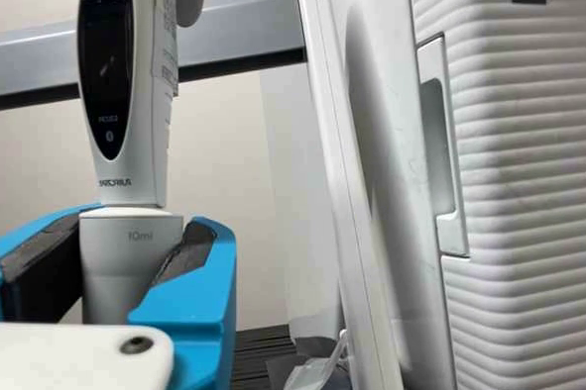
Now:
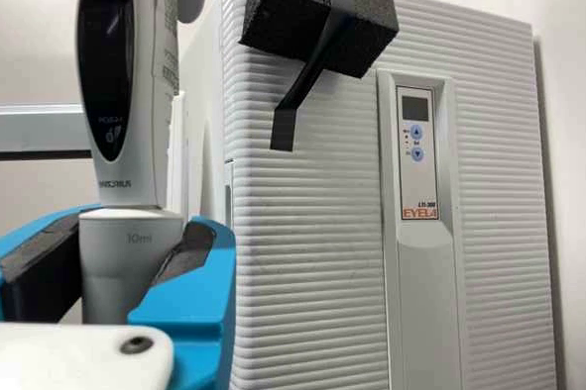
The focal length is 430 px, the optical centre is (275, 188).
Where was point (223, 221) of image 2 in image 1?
[421, 139]
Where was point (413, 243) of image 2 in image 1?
out of view
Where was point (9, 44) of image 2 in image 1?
[53, 0]
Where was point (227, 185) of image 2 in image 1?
[432, 80]
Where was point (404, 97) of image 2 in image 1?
out of view
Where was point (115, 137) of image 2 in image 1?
moved
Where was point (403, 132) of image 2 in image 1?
out of view
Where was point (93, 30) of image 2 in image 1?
on the gripper
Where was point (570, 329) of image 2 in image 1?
out of view
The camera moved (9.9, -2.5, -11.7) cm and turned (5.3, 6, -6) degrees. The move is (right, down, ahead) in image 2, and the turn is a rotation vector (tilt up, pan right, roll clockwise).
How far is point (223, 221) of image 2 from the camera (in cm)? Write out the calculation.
Match in image 1: (421, 139)
Lens distortion: small
Without the rotation = (421, 139) rotated by (-5.3, -6, 6) degrees = (374, 192)
Parallax in x = 374 − 223 = 151 px
Pixels from centre = 374 − 275 = 99 px
Depth = (focal length × move right − pixels from centre × move ahead) / parallax = (430 × 9.9 − 99 × (-11.7)) / 151 = (4257 − (-1158.3)) / 151 = 5415.3 / 151 = 35.9 cm
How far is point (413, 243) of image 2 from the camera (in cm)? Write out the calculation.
Match in image 1: out of view, so can't triangulate
Estimated depth ≈ 37.5 cm
